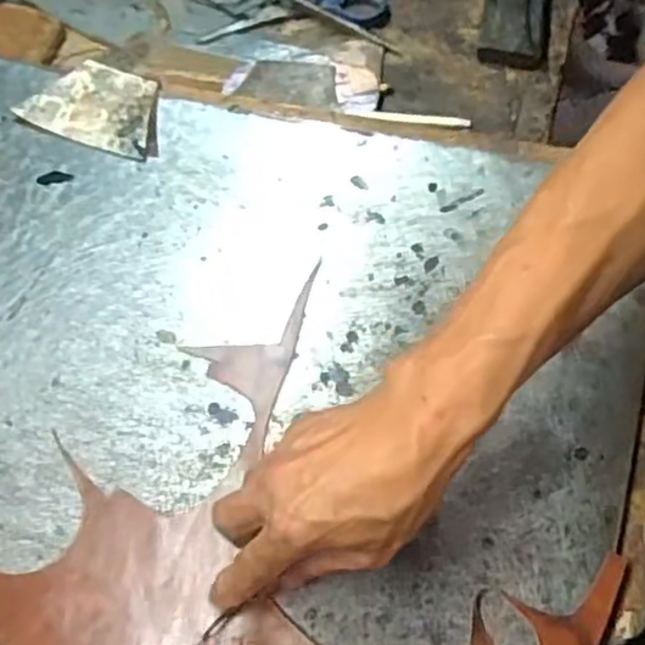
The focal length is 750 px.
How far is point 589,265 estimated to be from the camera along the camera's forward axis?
13.32 inches

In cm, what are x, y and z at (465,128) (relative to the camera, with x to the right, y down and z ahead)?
(11.2, -15.2, 58.5)

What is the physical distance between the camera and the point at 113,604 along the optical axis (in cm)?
43.0

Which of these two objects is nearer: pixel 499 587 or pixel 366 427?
pixel 366 427

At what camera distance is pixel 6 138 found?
0.603m

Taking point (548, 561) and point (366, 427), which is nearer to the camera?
point (366, 427)

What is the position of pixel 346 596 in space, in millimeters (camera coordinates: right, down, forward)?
(13, 155, 421)

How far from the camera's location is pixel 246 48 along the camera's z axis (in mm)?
651

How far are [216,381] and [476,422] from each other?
8.03 inches

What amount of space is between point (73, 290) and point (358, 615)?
0.293m

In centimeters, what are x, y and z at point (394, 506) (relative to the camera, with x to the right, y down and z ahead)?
(3.3, 8.5, 34.4)

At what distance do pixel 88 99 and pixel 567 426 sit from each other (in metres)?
0.442

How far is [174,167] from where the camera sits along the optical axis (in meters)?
0.573

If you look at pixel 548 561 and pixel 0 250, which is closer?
pixel 548 561

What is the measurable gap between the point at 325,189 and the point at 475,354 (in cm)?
24.2

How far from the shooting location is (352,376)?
0.482 m

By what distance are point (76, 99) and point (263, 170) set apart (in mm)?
170

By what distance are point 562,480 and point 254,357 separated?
20.6 cm

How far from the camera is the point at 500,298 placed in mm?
350

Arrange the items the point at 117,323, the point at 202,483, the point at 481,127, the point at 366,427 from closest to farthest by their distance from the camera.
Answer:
the point at 366,427, the point at 202,483, the point at 117,323, the point at 481,127

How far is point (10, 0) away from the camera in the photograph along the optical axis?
2.302 ft

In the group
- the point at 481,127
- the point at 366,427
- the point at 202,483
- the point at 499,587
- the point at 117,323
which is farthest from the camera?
the point at 481,127

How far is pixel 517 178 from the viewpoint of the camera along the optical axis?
0.528 meters
